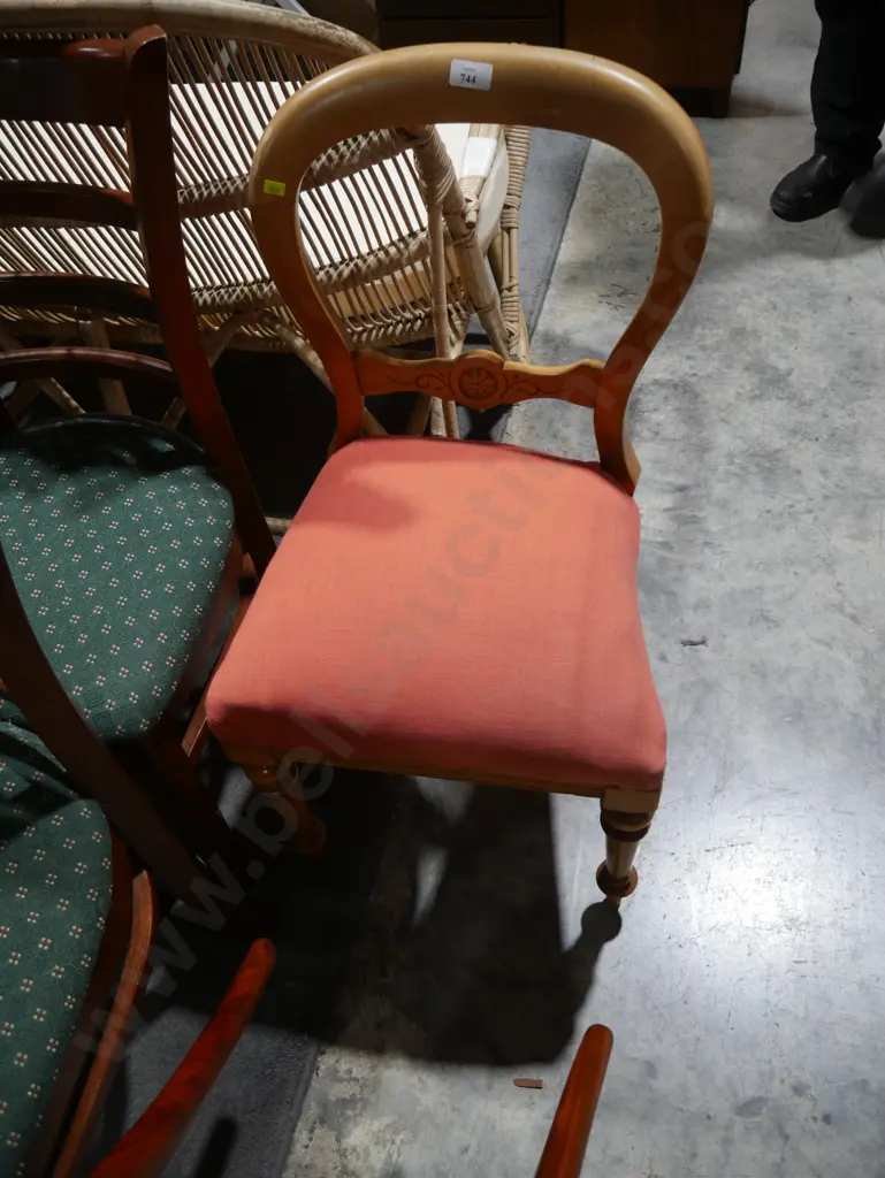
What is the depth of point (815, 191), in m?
2.34
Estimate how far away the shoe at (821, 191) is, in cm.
239.0
